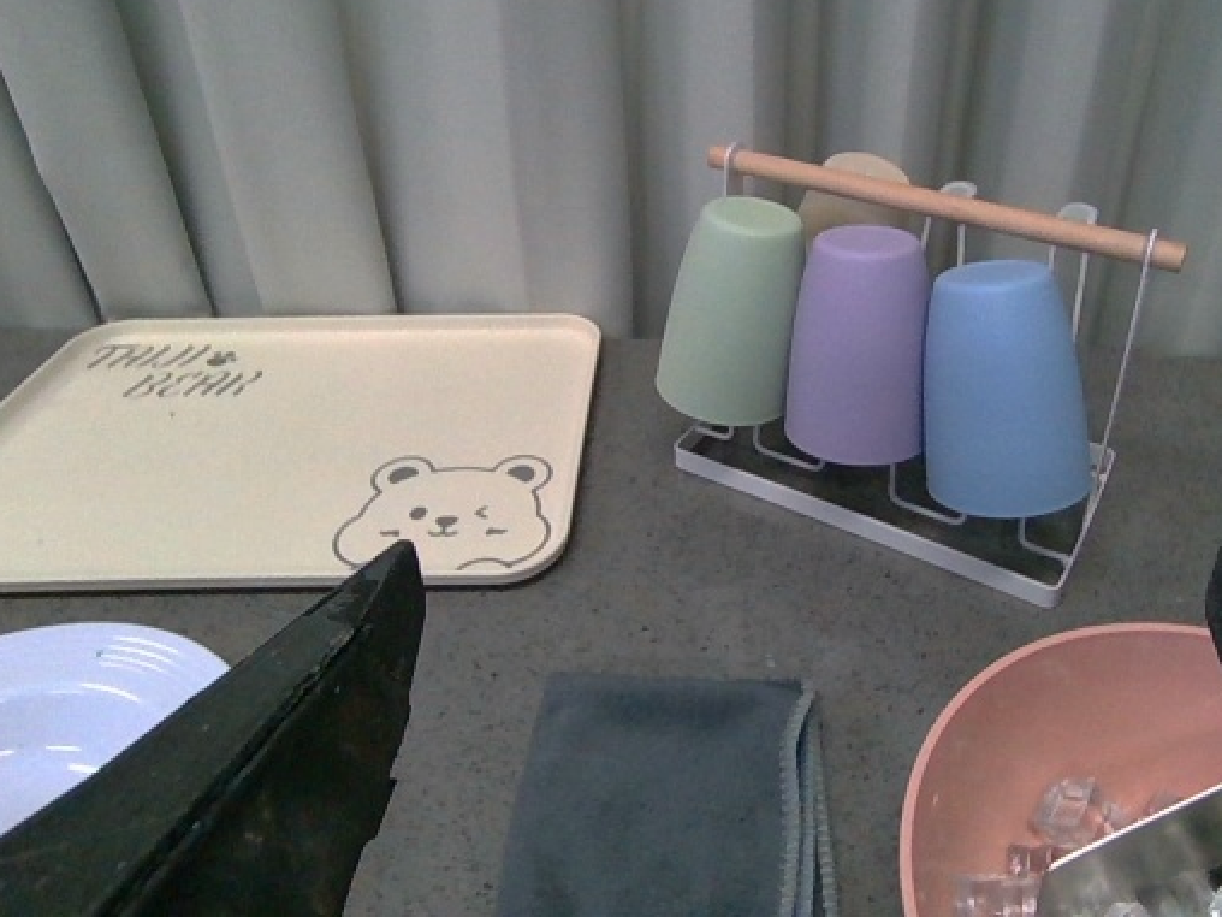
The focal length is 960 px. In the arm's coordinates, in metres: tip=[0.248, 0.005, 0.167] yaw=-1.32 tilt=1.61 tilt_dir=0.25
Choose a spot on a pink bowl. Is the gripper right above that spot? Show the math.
Pink bowl: at (1102, 773)
Spot straight below the gripper: below the image
Error right in the image ≈ 0.127 m
Error up in the image ≈ 0.157 m
Image right, in the arm's axes = (cos(yaw), sin(yaw)) = (cos(-1.32), sin(-1.32)) = (0.248, -0.969)
Image up, in the arm's axes = (-sin(yaw), cos(yaw)) = (0.969, 0.248)
Move = error right * image right + error up * image up = 0.127 * (0.248, -0.969) + 0.157 * (0.969, 0.248) = (0.184, -0.084) m
Goal = tip + move = (0.248, 0.005) + (0.184, -0.084) = (0.432, -0.079) m
Distance to move = sqrt(0.184^2 + (-0.084)^2) = 0.202 m
Lined up (within 0.02 m)? 0.202 >= 0.02, so no
